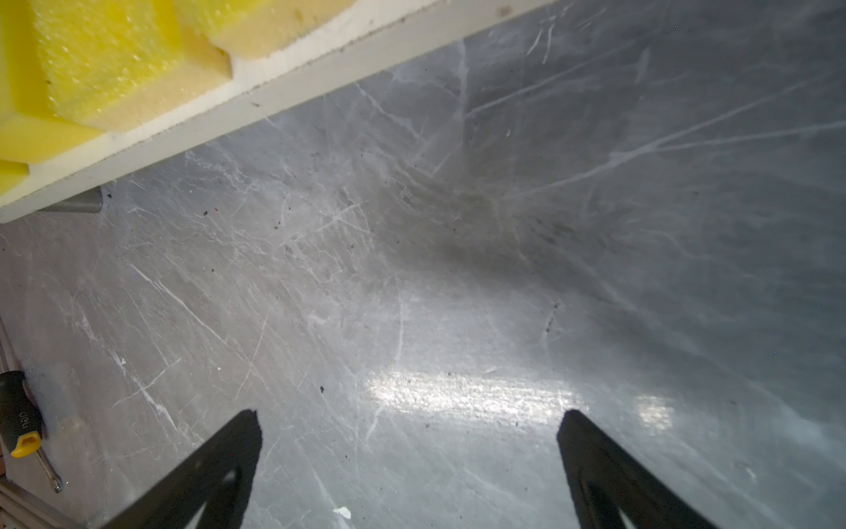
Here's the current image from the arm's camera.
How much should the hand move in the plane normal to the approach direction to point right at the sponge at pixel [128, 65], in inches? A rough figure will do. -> Shift 3 inches left and 4 inches up.
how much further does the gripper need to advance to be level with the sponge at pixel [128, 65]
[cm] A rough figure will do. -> 4 centimeters in the pointing direction.
